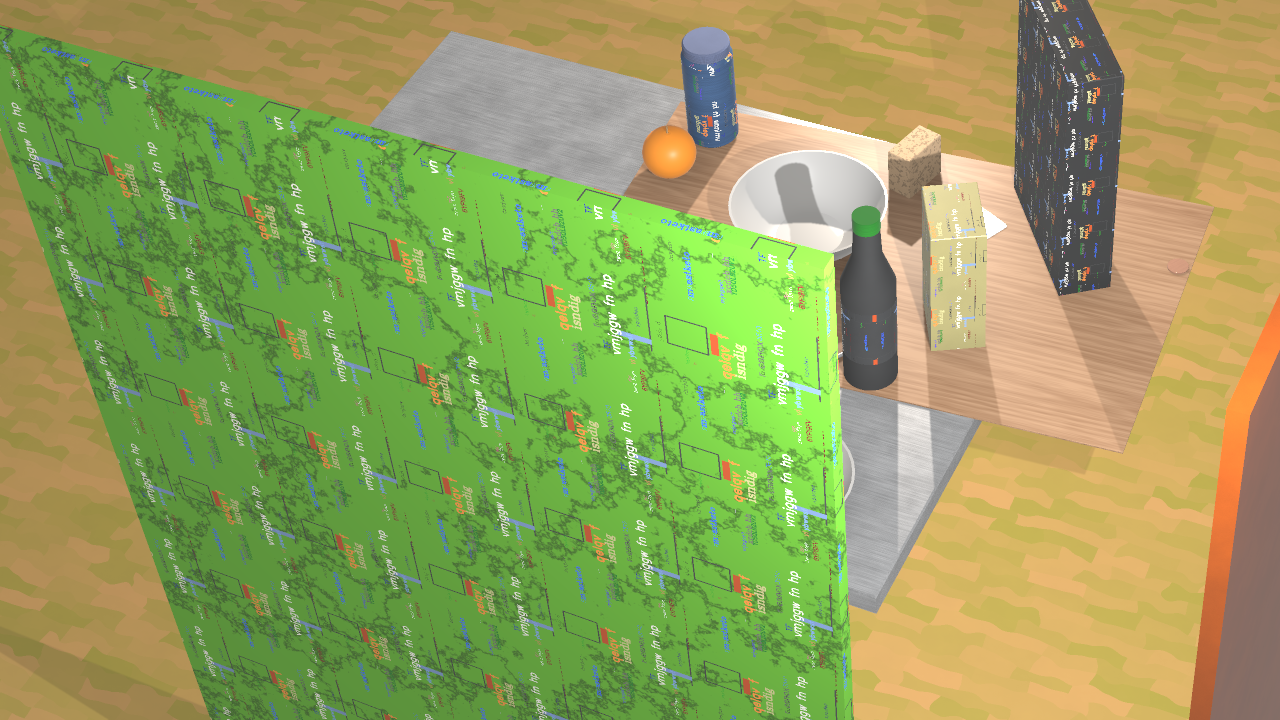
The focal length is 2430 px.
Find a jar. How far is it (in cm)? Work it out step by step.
Location: (709, 87)
Edges: (704, 27), (713, 147)
Span in the image = sqrt((713 - 704)^2 + (147 - 27)^2) = 120 px
Physical span ≈ 15.2 cm
Distance from the camera = focal length * physical span / span in the image = 2430 * 15.2 / 120 = 307.8 cm
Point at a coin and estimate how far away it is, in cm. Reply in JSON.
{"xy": [1178, 266], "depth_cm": 274.3}
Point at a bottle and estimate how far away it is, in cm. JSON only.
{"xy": [868, 307], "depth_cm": 256.3}
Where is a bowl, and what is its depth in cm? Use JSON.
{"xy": [806, 198], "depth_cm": 286.7}
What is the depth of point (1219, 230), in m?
3.867
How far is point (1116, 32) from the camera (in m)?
4.240
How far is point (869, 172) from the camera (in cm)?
282.6
